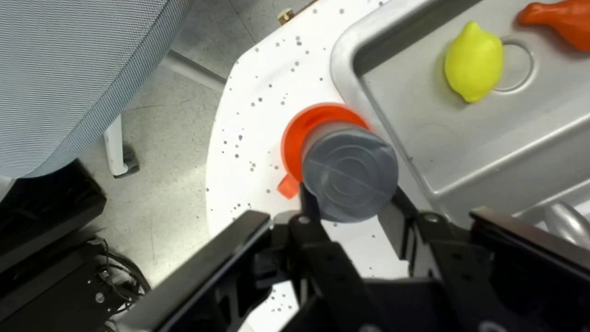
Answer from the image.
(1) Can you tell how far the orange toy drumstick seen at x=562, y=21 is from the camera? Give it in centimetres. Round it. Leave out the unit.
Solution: 25
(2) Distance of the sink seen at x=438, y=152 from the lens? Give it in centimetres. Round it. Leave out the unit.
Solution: 30
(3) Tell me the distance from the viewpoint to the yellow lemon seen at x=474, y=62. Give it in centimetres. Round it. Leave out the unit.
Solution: 25
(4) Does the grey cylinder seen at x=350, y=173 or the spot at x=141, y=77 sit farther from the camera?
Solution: spot at x=141, y=77
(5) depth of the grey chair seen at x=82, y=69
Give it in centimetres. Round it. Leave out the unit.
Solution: 36
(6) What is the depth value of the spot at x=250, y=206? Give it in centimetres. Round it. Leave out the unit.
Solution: 26
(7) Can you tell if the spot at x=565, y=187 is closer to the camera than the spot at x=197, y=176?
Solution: yes
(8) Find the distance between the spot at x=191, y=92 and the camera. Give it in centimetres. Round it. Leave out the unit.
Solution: 81
